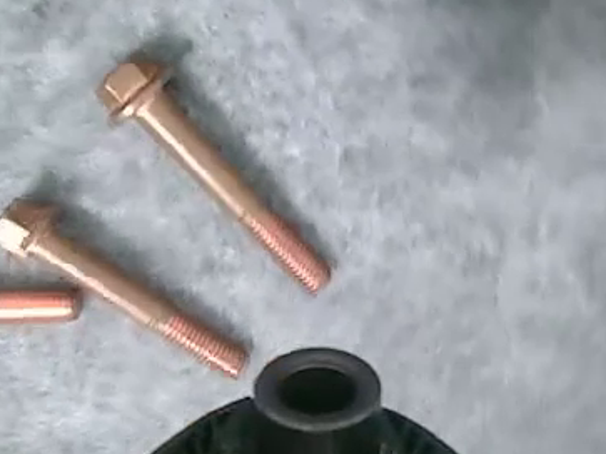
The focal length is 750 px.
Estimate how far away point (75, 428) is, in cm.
23.5
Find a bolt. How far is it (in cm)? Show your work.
Pixel: (22, 229)
Opposite edges: (2, 213), (242, 349)
Span in pixels = sqrt((242 - 2)^2 + (349 - 213)^2) = 276 px
Real span ≈ 7.2 cm
Depth = focal length * real span / span in pixels = 750 * 7.2 / 276 = 19.6 cm
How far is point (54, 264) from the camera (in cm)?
19.7
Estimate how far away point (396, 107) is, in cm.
19.1
